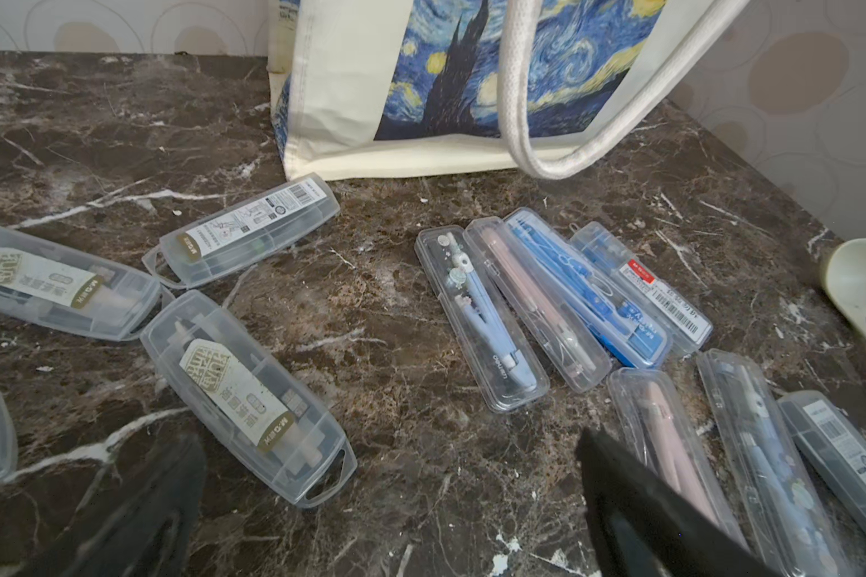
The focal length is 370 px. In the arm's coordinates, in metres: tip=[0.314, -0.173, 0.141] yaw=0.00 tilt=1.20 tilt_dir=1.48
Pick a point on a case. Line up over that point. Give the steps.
Case: pixel (496, 348)
Where the gripper would land: (334, 524)
Gap right in the picture ≈ 0.100 m
Gap up in the picture ≈ 0.094 m
Picture right, in the arm's axes = (cos(yaw), sin(yaw)) = (cos(0.00), sin(0.00)) = (1.000, 0.000)
Picture up, in the arm's axes = (-sin(yaw), cos(yaw)) = (0.000, 1.000)
Move = gap right · picture right + gap up · picture up = 0.100 · (1.000, 0.000) + 0.094 · (0.000, 1.000) = (0.100, 0.094) m
New position = tip + move = (0.314, -0.173) + (0.100, 0.094) = (0.414, -0.079) m
Length of the move = √(0.100² + 0.094²) = 0.137 m
Lined up before moving (within 0.02 m)? 0.137 ≥ 0.02, so no
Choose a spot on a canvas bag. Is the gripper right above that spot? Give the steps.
Canvas bag: pixel (436, 48)
Where the gripper would land: (334, 524)
Gap right in the picture ≈ 0.029 m
Gap up in the picture ≈ 0.219 m
Picture right, in the arm's axes = (cos(yaw), sin(yaw)) = (cos(0.00), sin(0.00)) = (1.000, 0.000)
Picture up, in the arm's axes = (-sin(yaw), cos(yaw)) = (0.000, 1.000)
Move = gap right · picture right + gap up · picture up = 0.029 · (1.000, 0.000) + 0.219 · (0.000, 1.000) = (0.029, 0.219) m
New position = tip + move = (0.314, -0.173) + (0.029, 0.219) = (0.343, 0.046) m
Length of the move = √(0.029² + 0.219²) = 0.221 m
Lined up (within 0.02 m)? 0.221 ≥ 0.02, so no
